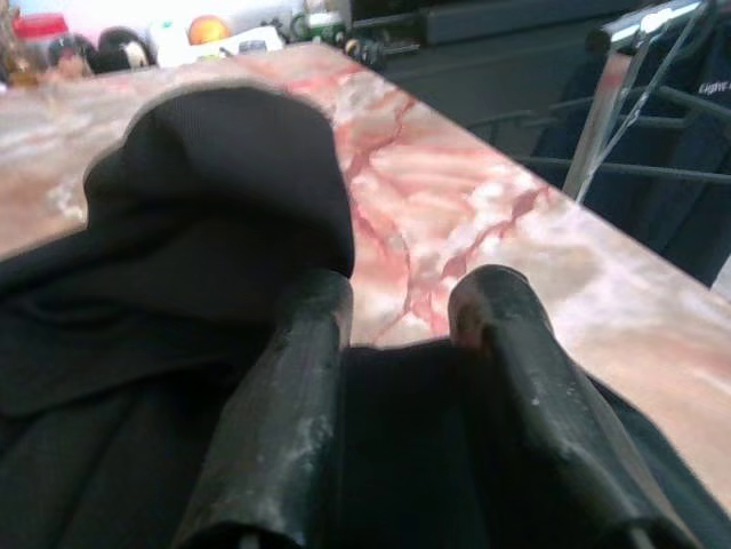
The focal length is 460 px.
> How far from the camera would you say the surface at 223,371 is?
114 mm
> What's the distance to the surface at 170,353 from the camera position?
119 mm
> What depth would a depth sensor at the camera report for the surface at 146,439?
111 mm
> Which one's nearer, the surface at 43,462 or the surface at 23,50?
the surface at 43,462
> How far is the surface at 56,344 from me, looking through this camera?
127 mm
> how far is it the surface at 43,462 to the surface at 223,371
45 mm
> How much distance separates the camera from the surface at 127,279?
123 mm
